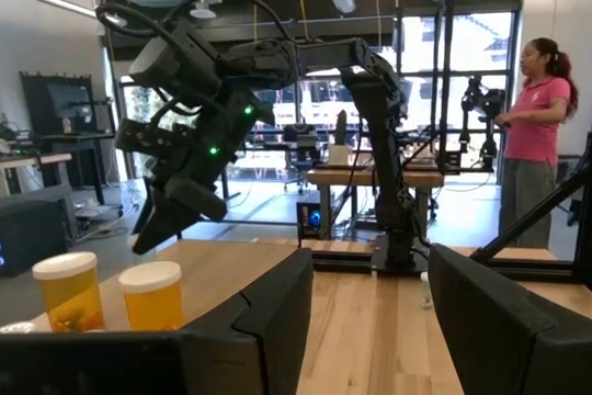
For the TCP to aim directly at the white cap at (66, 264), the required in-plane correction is twenty-five centimetres to the left and ten centimetres down.
